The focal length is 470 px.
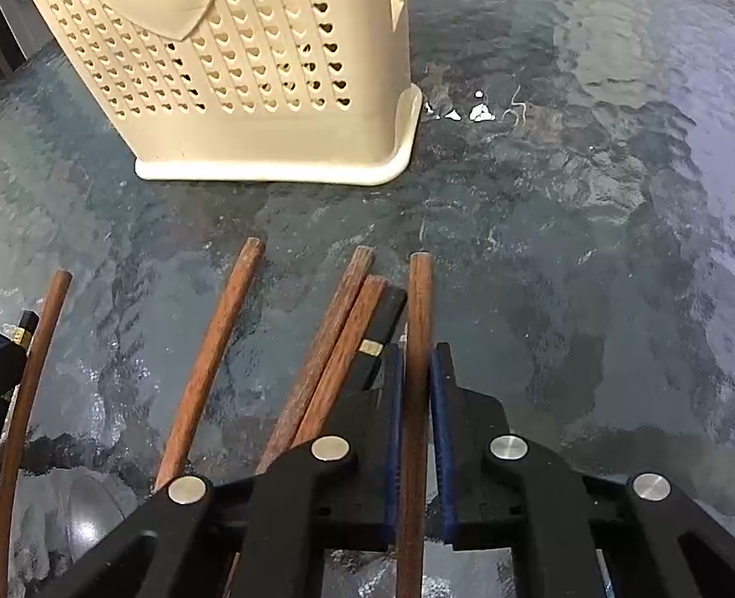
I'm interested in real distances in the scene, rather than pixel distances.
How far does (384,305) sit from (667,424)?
0.10 m

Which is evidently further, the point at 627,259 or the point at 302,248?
the point at 302,248

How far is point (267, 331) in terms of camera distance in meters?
0.15

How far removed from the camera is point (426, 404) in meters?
0.12

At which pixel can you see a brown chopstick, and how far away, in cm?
(418, 309), 13.2 cm

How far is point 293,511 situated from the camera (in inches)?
2.70

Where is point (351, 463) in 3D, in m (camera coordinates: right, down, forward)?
(-0.003, 0.030, 0.081)

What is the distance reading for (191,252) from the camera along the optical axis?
17.5 cm

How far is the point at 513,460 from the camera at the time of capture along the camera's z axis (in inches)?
3.03

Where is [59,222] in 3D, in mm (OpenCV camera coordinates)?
(-162, -33, 202)

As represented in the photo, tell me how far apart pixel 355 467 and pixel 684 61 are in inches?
10.20

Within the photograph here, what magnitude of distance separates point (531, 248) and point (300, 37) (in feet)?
0.33

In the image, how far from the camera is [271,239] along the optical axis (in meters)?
0.17

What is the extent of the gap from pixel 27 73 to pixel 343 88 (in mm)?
413

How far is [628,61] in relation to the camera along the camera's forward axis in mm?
192

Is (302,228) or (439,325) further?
(302,228)

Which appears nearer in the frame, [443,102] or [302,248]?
[302,248]

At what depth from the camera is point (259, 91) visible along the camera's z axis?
14.4 cm
